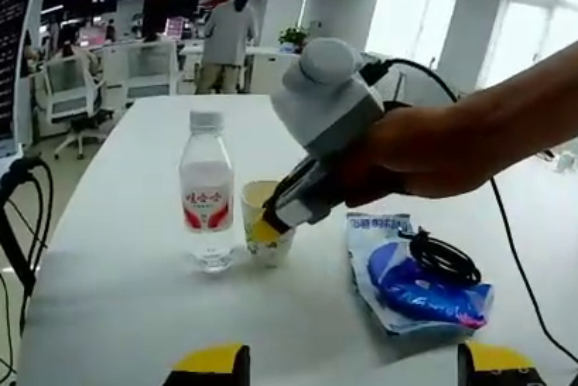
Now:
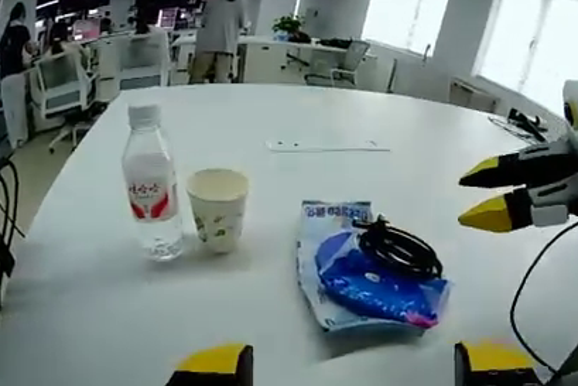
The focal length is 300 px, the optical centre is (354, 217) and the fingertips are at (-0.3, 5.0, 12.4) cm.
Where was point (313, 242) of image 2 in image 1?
[363, 252]
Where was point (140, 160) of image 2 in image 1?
[198, 168]
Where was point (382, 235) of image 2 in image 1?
[423, 245]
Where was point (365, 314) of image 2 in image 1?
[422, 318]
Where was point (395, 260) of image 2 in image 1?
[441, 268]
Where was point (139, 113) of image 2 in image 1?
[201, 119]
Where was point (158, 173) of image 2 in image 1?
[219, 181]
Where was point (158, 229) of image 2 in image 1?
[212, 240]
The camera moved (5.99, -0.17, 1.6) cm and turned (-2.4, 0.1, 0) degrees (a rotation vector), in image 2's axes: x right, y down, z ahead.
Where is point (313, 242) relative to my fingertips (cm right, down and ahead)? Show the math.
Match in image 1: (363, 252)
Lens distortion: small
Corrected for the turn = (363, 252) rotated by (2.4, -0.1, 0) degrees = (362, 239)
Parallax in x = 362 - 313 = 49 px
Pixels from centre = 362 - 354 = 8 px
Depth = (focal length · move right - pixels from centre · move ahead) / parallax = (300 · 5.99 - 8 · 1.6) / 49 = (1797 - 12.8) / 49 = 1784.2 / 49 = 36.4 cm
Right of the camera = (x - centre x) · depth / focal length = (313 - 354) · 36.4 / 300 = -5.0 cm
Down from the camera = (y - centre y) · depth / focal length = (242 - 217) · 36.4 / 300 = 3.0 cm
From the fingertips = (right, down, depth) - fingertips = (-5.0, 3.0, 36.4) - (-0.3, 5.0, 12.4) = (-4.7, -2.0, 24.0) cm
Between the fingers? no
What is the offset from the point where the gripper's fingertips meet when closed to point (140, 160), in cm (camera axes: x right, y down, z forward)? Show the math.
Match in image 1: (198, 168)
Lens distortion: too large to triangulate
Depth ≈ 22.1 cm
Right of the camera ≈ -19.7 cm
Down from the camera ≈ -5.2 cm
From the fingertips = (right, down, depth) - fingertips = (-19.7, -5.2, 22.1) - (-0.3, 5.0, 12.4) = (-19.4, -10.2, 9.7) cm
Between the fingers? no
